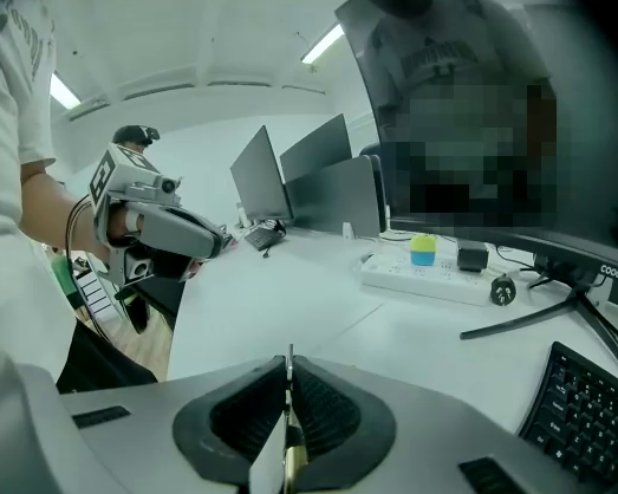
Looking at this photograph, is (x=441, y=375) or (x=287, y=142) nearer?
(x=441, y=375)

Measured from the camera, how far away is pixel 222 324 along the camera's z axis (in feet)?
0.961

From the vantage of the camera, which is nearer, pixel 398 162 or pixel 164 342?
pixel 398 162

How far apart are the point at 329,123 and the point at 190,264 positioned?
806mm

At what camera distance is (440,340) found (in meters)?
0.180

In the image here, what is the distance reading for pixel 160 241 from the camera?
0.441ft

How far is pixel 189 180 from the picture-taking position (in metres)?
2.418

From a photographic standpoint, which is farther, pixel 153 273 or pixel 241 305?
pixel 241 305

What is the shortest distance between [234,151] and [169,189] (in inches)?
125.84

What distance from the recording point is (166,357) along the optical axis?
108.2 cm

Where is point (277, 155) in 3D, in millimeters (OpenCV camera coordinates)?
(-561, -1716, 3146)

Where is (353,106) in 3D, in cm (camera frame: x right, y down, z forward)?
(98.0, -292.6, 327.8)

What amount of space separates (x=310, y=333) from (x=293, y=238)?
0.601m

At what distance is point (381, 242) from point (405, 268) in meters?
0.245

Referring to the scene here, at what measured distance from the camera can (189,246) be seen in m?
0.141

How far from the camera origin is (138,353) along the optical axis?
3.624ft

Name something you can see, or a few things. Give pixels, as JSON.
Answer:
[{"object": "clip", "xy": [290, 455]}]

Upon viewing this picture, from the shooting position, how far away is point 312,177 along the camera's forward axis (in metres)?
0.697
